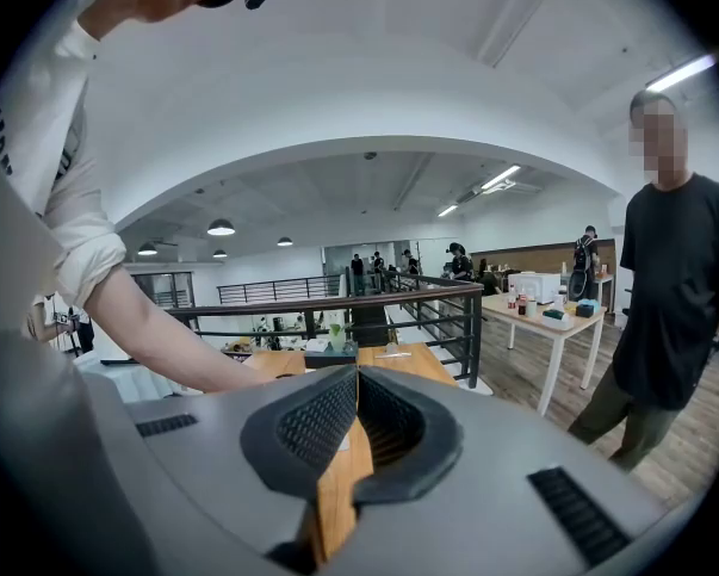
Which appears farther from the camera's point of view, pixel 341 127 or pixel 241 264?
pixel 241 264

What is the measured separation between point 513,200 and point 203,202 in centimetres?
816.1

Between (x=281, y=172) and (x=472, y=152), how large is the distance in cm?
381.0

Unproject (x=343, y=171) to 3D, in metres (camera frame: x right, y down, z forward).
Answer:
(-0.368, -2.721, 3.725)

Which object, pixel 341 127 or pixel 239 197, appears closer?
pixel 341 127

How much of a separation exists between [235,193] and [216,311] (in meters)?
4.083

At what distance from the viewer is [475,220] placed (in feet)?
15.972

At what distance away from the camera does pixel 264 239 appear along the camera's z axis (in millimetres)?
5449

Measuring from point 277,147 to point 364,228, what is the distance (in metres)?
4.463

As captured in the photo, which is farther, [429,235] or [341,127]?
[429,235]

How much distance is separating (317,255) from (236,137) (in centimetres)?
476.6

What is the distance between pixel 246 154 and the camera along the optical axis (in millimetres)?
1067

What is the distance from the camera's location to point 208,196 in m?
3.462

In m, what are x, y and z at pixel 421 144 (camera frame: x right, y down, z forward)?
(0.493, -1.134, 1.150)

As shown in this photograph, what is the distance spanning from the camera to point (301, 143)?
106.3 cm

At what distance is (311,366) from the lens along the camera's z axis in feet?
2.654

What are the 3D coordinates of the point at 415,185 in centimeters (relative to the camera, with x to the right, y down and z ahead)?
(150.1, -273.8, 428.2)

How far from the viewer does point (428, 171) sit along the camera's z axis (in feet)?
11.921

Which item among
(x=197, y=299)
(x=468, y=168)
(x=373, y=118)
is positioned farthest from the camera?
(x=197, y=299)

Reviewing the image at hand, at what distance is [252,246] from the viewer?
5472mm

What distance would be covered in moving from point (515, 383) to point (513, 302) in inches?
33.99

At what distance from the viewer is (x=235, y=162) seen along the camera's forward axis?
3.561 ft

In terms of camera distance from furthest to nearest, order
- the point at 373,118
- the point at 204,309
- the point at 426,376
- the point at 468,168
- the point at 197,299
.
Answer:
the point at 197,299
the point at 468,168
the point at 204,309
the point at 373,118
the point at 426,376
